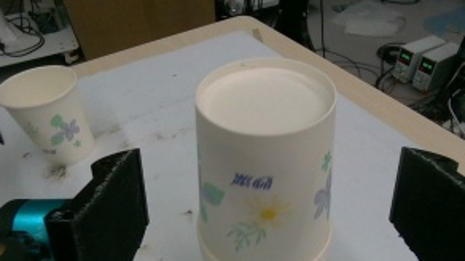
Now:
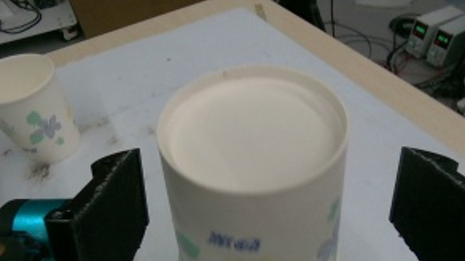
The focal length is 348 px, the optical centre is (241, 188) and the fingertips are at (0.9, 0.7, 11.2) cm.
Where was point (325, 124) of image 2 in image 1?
[319, 98]
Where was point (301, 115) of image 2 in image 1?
[301, 92]
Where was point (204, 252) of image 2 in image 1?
[227, 195]
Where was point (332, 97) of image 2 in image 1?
[324, 80]
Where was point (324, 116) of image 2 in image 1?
[318, 93]
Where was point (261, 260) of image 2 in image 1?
[272, 198]
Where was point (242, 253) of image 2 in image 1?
[258, 192]
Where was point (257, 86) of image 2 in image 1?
[266, 74]
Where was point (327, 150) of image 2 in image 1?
[321, 112]
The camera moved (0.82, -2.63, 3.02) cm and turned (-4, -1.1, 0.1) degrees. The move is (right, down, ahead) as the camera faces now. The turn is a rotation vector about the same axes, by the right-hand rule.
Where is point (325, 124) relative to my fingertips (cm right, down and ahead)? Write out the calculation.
Match in image 1: (319, 98)
Lens distortion: small
Without the rotation = (319, 98) rotated by (4, 1.1, -0.1) degrees = (328, 71)
Shift in y = 71 - 124 = -53 px
Pixels from centre = 71 - 188 = -117 px
Depth = (focal length · move down - pixels from centre · move ahead) / shift = (348 · (-2.63) - (-117) · 3.02) / (-53) = (-915.24 - (-353.34)) / (-53) = -561.9 / (-53) = 10.6 cm
Right of the camera = (x - centre x) · depth / focal length = (325 - 241) · 10.6 / 348 = 2.6 cm
Down from the camera = (y - centre y) · depth / focal length = (124 - 188) · 10.6 / 348 = -1.9 cm
From the fingertips = (right, down, depth) - fingertips = (2.6, -1.9, 10.6) - (0.9, 0.7, 11.2) = (1.7, -2.6, -0.6) cm
Between the fingers? no
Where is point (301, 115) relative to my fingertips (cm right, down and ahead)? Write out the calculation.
Match in image 1: (301, 92)
Lens distortion: small
Without the rotation = (301, 92) rotated by (4, 1.1, -0.1) degrees = (309, 65)
Shift in y = 65 - 115 = -50 px
Pixels from centre = 65 - 188 = -123 px
Depth = (focal length · move down - pixels from centre · move ahead) / shift = (348 · (-2.63) - (-123) · 3.02) / (-50) = (-915.24 - (-371.46)) / (-50) = -543.78 / (-50) = 10.9 cm
Right of the camera = (x - centre x) · depth / focal length = (301 - 241) · 10.9 / 348 = 1.9 cm
Down from the camera = (y - centre y) · depth / focal length = (115 - 188) · 10.9 / 348 = -2.3 cm
From the fingertips = (right, down, depth) - fingertips = (1.9, -2.3, 10.9) - (0.9, 0.7, 11.2) = (1.0, -3.0, -0.3) cm
Between the fingers? no
